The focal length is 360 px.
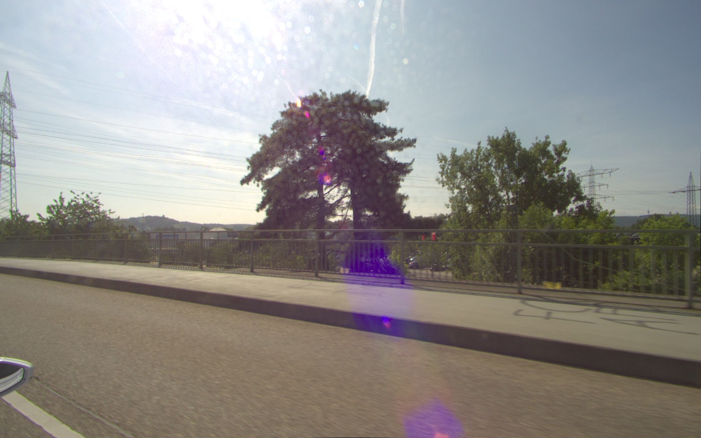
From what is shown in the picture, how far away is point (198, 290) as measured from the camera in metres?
7.55

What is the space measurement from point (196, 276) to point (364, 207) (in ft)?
33.2

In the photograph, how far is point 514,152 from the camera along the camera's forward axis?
3696 cm

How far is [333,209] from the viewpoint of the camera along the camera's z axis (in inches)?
768

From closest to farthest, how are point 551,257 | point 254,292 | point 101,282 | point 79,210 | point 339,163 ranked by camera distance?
1. point 254,292
2. point 101,282
3. point 339,163
4. point 551,257
5. point 79,210

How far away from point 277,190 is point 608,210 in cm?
4621

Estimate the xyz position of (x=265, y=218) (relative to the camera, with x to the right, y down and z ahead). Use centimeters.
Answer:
(-362, -30, 1518)

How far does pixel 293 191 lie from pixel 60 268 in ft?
28.3

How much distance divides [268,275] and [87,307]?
4.15 meters

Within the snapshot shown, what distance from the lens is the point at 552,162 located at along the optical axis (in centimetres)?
3563

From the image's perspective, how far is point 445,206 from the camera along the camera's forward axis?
39.5m

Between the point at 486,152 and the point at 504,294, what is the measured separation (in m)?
39.2

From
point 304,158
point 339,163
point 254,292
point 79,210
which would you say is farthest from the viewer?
point 79,210

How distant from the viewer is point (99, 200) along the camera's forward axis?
37.8m

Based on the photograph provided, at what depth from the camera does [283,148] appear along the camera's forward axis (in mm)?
16002

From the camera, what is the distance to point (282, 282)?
851 cm

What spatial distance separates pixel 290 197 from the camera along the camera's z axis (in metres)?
15.9

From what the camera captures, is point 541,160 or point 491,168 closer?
point 541,160

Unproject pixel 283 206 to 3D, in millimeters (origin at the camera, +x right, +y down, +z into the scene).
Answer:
(-2989, -851, 15995)

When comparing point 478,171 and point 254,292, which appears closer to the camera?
point 254,292

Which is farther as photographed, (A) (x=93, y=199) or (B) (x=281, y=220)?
(A) (x=93, y=199)

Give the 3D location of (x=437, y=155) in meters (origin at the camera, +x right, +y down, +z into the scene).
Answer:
(10.49, -8.16, 43.33)

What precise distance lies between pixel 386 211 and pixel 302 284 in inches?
398
